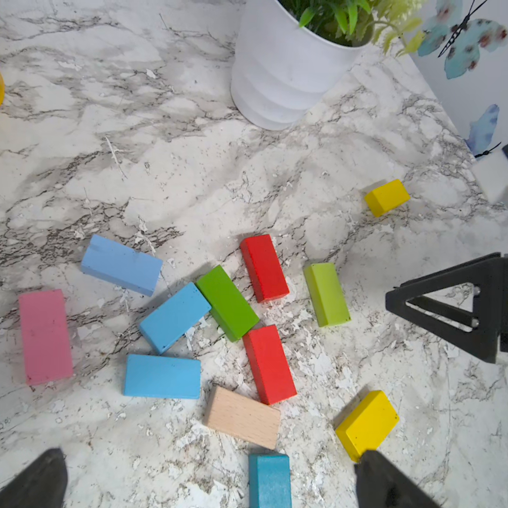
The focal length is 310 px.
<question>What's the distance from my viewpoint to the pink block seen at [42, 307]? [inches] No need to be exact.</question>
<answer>About 9 in</answer>
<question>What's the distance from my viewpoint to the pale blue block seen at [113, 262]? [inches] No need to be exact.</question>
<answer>About 10 in</answer>
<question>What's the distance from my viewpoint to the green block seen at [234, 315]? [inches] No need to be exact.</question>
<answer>About 11 in</answer>
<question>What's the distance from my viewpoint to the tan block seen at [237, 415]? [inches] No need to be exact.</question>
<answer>About 10 in</answer>
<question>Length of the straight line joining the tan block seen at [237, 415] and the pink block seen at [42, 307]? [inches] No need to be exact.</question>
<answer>About 7 in</answer>
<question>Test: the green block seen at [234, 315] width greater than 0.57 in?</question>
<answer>Yes</answer>
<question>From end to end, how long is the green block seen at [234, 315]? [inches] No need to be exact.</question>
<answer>About 2 in</answer>
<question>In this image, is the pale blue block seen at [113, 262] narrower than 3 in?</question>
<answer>Yes</answer>
